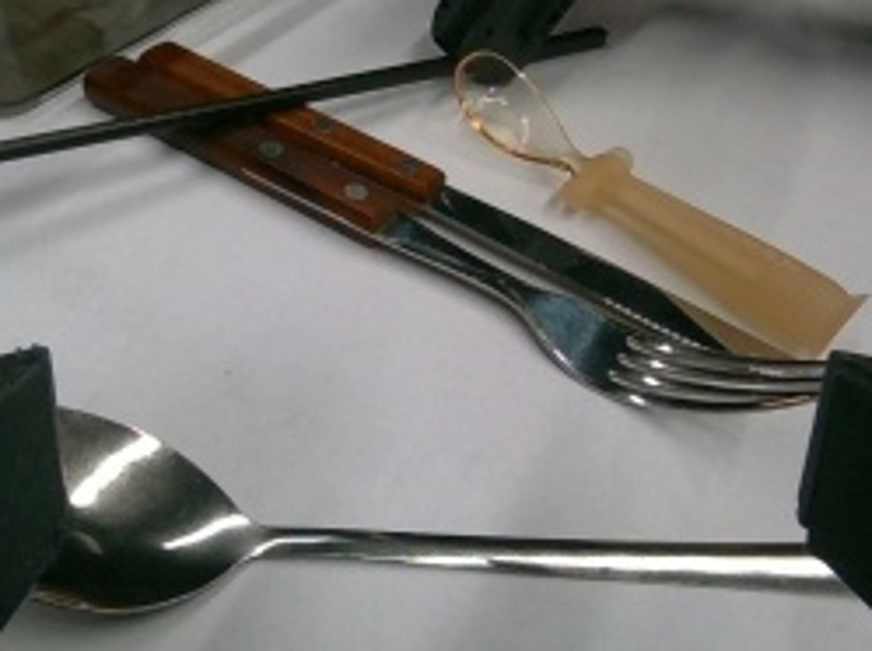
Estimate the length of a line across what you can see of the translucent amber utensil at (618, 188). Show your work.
Real size ≈ 12.9 cm
Edges: (457, 81), (836, 333)
Size in pixels = √((836 - 457)² + (333 - 81)²) = 455 px
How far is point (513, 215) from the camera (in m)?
0.20
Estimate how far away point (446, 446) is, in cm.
16.0
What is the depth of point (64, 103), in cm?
22.0
